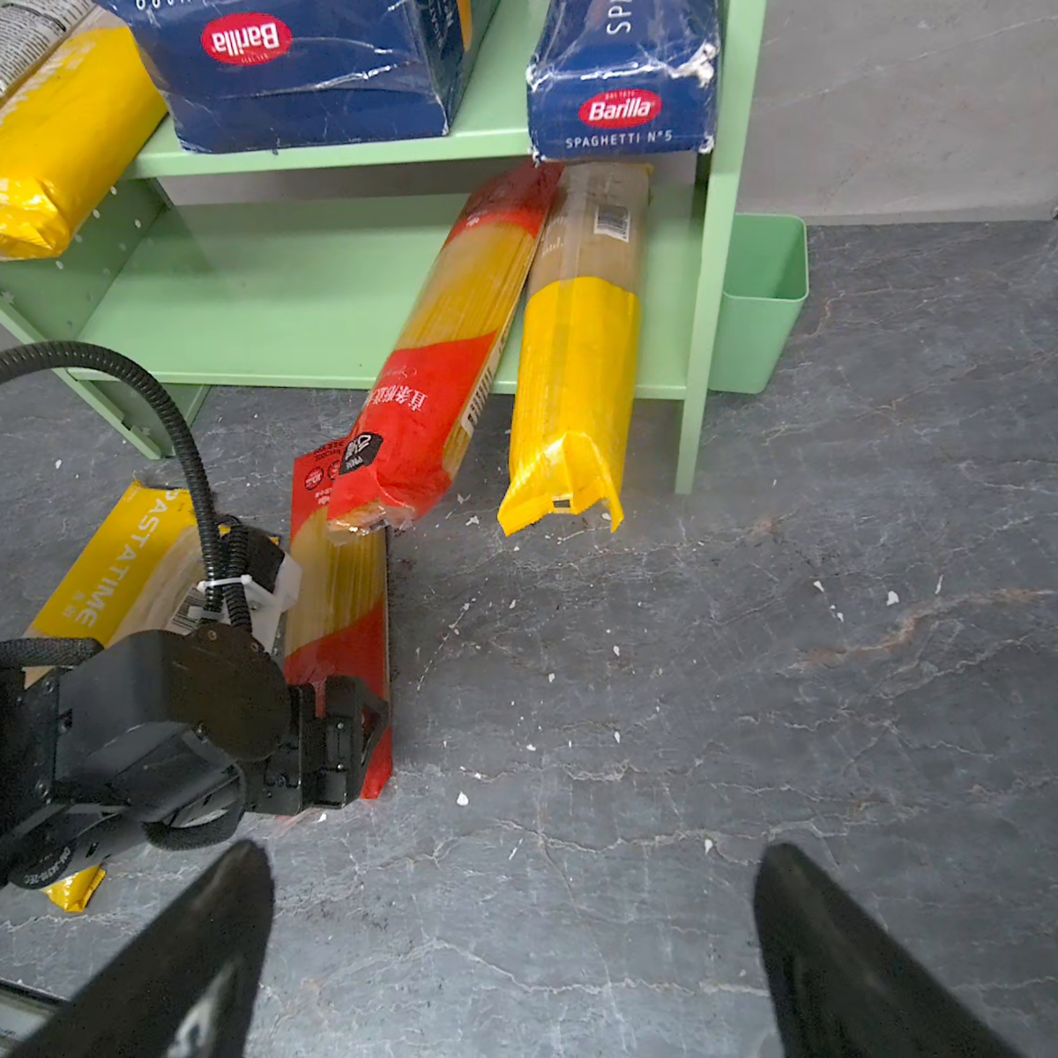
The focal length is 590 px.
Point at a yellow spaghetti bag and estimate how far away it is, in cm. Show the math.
Position in the image: (578, 368)
Endpoints: (523, 344), (638, 355)
Span in pixels = √((638 - 523)² + (355 - 344)²) = 116 px
Actual span ≈ 7.0 cm
Depth = focal length × actual span / span in pixels = 590 × 7.0 / 116 = 35.6 cm
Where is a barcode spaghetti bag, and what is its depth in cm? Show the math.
Position in the image: (407, 443)
Endpoints: (404, 329), (494, 371)
Span in pixels = √((494 - 404)² + (371 - 329)²) = 99 px
Actual span ≈ 6.2 cm
Depth = focal length × actual span / span in pixels = 590 × 6.2 / 99 = 36.9 cm
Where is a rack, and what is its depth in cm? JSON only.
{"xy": [266, 292], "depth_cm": 46.8}
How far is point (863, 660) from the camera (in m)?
0.400
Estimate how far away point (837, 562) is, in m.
0.434
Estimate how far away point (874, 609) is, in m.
0.415
